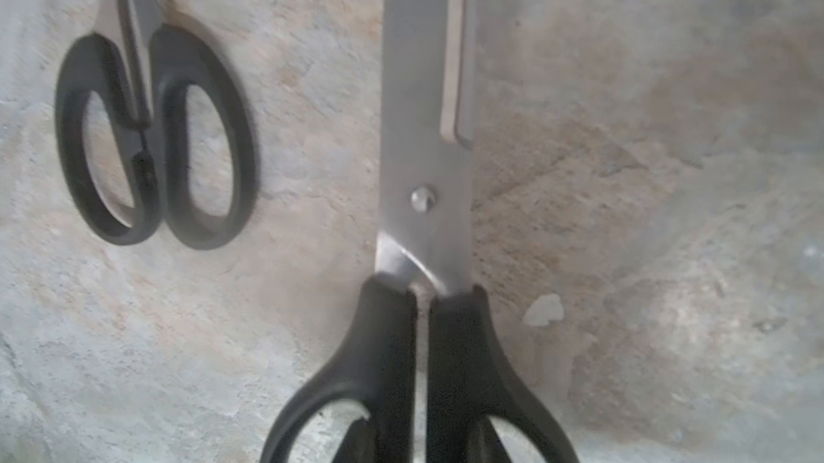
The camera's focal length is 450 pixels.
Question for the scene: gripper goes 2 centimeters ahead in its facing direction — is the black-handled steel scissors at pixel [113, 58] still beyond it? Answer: Yes
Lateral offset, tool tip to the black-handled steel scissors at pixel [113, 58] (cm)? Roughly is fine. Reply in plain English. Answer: Approximately 8 centimeters left.
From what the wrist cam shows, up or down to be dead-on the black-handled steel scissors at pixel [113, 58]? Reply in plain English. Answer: Shift up, then it points at the black-handled steel scissors at pixel [113, 58].
